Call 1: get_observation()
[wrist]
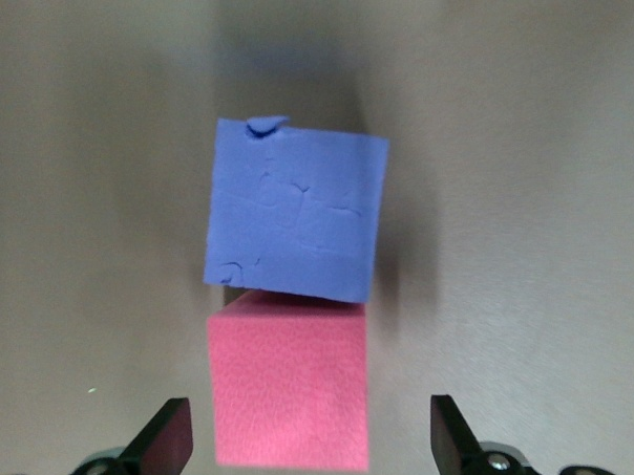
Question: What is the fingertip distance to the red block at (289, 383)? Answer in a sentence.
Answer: It measures 0.021m.

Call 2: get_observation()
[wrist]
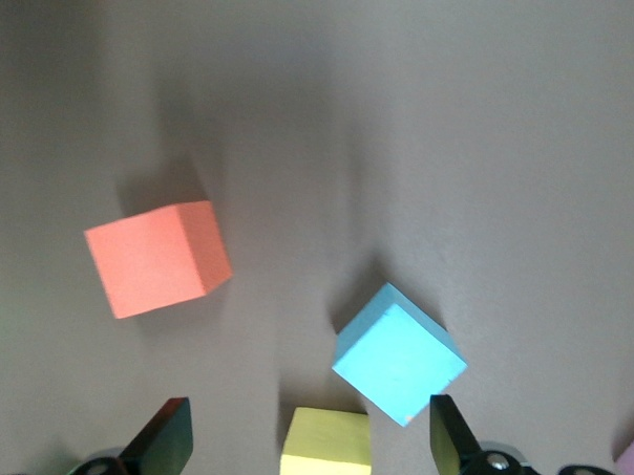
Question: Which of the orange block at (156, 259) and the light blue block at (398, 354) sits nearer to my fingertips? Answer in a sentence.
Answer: The light blue block sits closer.

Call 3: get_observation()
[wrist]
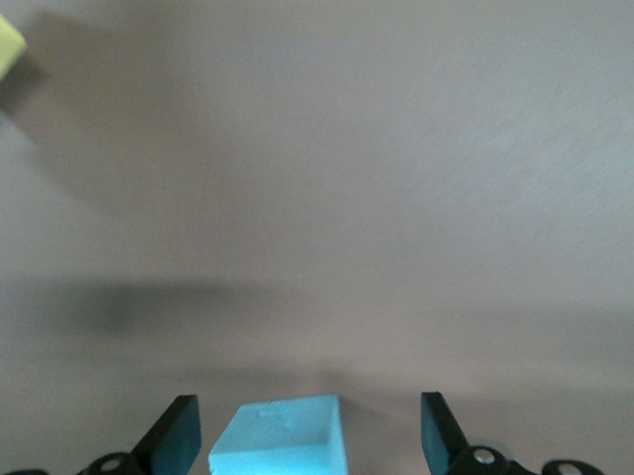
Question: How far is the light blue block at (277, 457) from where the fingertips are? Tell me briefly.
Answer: approx 0.055m

